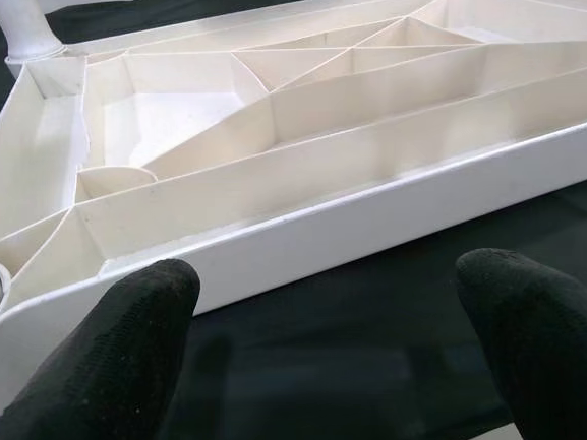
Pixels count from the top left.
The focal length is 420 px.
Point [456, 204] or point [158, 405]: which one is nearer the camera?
Point [158, 405].

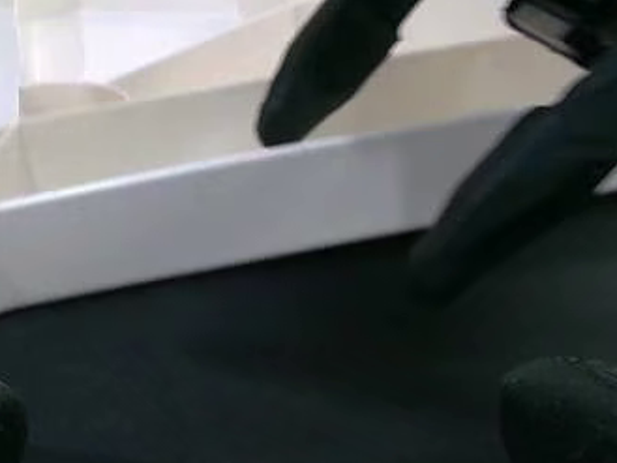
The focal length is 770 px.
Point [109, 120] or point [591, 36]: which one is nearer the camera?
Point [591, 36].

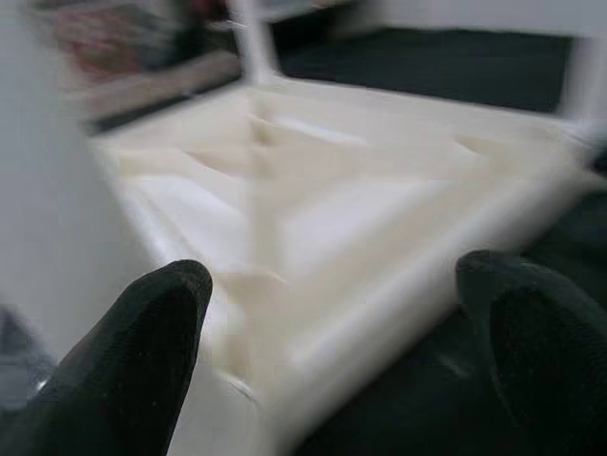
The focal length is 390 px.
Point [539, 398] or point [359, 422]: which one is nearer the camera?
Point [539, 398].

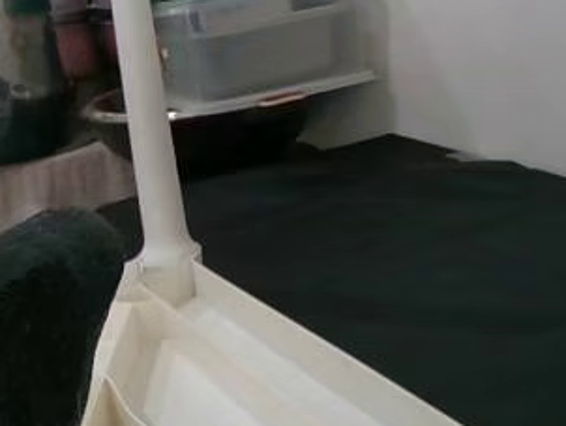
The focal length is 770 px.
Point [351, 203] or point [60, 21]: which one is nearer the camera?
Point [351, 203].

